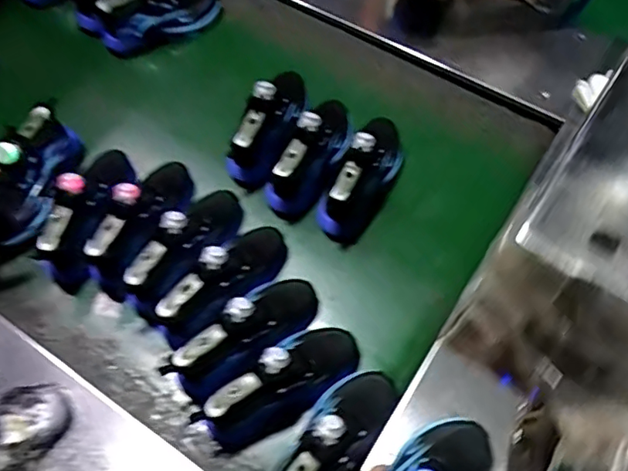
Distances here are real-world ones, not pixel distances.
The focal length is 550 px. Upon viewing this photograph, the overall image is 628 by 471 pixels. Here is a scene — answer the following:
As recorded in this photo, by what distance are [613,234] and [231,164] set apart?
80.3 centimetres

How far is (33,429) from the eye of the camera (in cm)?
72.1

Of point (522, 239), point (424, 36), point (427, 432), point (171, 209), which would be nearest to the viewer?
point (522, 239)

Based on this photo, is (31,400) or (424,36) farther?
(424,36)

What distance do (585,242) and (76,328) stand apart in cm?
82.7

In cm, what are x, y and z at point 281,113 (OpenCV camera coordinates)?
(-5.4, -20.4, 92.2)

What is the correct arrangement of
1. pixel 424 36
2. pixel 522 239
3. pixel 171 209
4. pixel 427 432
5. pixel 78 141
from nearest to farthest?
pixel 522 239 → pixel 427 432 → pixel 171 209 → pixel 78 141 → pixel 424 36

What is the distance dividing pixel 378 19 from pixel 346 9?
134 millimetres

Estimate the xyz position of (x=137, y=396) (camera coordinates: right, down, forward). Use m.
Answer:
(-0.259, 0.236, 0.813)

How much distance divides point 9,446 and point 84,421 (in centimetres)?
9.1

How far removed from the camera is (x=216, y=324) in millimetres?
732

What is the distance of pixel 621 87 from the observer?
16.7 cm

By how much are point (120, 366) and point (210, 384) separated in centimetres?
15.6

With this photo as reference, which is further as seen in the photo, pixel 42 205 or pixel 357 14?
pixel 357 14

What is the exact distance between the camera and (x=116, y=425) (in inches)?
30.16

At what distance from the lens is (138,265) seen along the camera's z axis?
0.794m

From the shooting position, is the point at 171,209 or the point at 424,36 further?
the point at 424,36

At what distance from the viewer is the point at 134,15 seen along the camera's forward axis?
0.997 m

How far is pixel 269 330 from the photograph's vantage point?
776 millimetres

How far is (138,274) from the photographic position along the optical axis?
791mm

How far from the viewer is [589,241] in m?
0.143

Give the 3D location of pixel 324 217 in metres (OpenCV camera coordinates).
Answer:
(0.018, -0.030, 0.907)

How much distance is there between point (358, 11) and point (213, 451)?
98.8cm
